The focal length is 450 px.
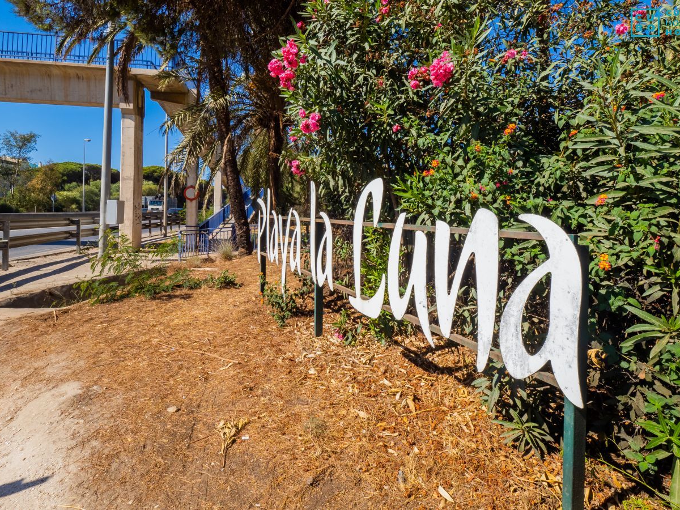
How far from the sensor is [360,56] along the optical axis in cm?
395

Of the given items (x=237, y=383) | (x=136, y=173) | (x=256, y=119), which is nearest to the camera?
(x=237, y=383)

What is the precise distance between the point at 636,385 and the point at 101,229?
10550 millimetres

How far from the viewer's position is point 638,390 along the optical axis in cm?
219

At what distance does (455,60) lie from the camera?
119 inches

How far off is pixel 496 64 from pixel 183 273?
6.08m

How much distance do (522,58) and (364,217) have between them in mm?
1895

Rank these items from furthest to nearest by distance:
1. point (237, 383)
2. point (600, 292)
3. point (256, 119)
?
point (256, 119), point (237, 383), point (600, 292)

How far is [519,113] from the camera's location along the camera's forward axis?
10.1ft

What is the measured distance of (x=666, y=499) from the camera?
2057mm

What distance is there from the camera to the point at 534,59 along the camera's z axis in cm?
338

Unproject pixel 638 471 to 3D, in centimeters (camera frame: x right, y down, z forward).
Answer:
(163, 118, 243)

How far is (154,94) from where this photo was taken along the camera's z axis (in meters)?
16.3

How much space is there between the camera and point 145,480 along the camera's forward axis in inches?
107

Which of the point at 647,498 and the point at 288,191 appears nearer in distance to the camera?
the point at 647,498

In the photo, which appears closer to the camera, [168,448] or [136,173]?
[168,448]

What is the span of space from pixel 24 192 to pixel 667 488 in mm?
58721

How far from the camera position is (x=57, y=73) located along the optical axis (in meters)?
15.7

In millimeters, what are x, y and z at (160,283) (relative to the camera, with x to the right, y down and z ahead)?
(-2849, 445, 7140)

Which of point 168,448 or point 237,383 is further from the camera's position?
point 237,383

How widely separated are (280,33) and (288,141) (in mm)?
3159

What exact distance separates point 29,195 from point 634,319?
5828cm

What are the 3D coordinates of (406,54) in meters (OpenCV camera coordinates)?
(0.59, -1.78, 3.99)
